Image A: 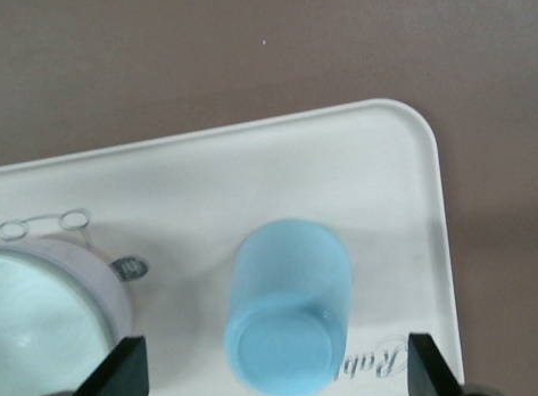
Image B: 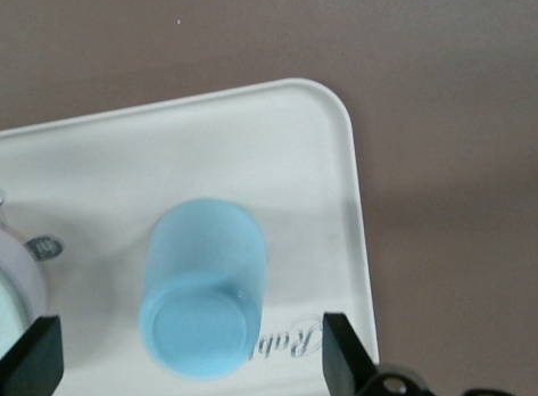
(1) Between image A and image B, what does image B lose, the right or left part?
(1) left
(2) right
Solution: (1)
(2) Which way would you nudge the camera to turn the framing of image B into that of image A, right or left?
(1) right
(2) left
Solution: (2)
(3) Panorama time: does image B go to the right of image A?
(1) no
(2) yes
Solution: (2)
